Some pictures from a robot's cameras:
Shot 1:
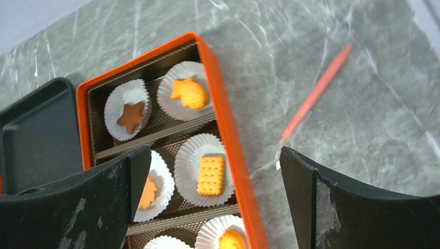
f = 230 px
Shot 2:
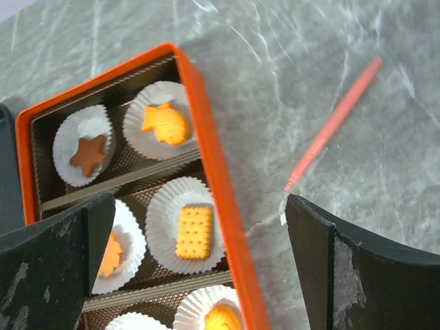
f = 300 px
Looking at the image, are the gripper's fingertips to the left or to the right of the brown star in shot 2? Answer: Right.
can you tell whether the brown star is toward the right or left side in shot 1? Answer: Left.
